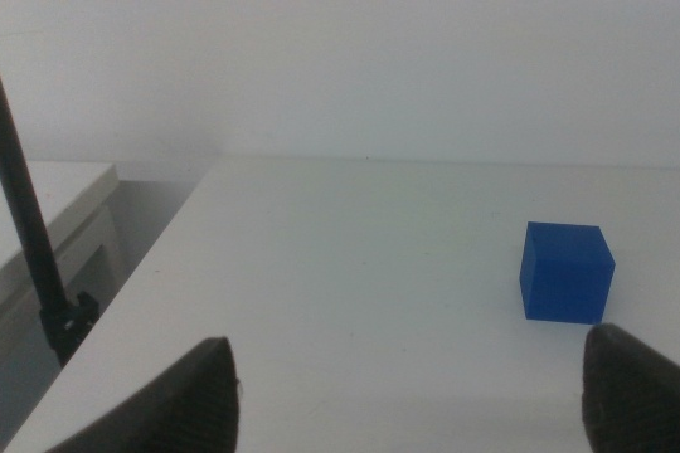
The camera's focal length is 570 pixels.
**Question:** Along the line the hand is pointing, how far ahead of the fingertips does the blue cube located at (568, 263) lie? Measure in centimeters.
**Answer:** 23.0cm ahead.

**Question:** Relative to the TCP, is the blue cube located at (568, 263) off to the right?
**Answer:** Yes.

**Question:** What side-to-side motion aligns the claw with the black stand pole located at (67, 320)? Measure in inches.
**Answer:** Roughly 9.6in left.

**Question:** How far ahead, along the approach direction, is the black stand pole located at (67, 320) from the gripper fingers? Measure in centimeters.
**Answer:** Approximately 26.7cm.

